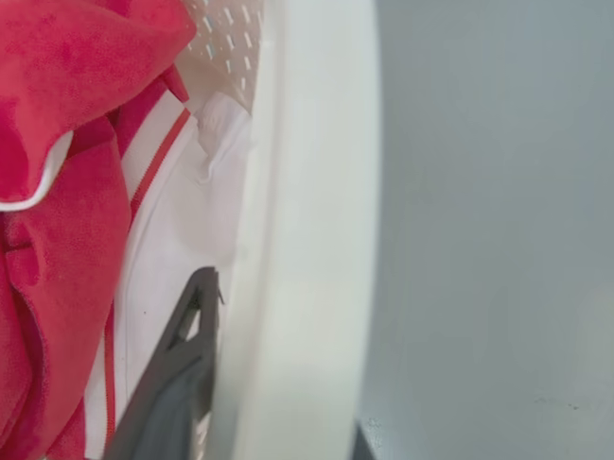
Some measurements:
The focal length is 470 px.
1. Give me the range from the camera to the spot at pixel (x=497, y=349).
40.9 cm
2. What is the depth value of the spot at pixel (x=552, y=219)?
41.2 cm
3. What is the distance between the camera and the spot at pixel (x=492, y=223)?
41.5 cm
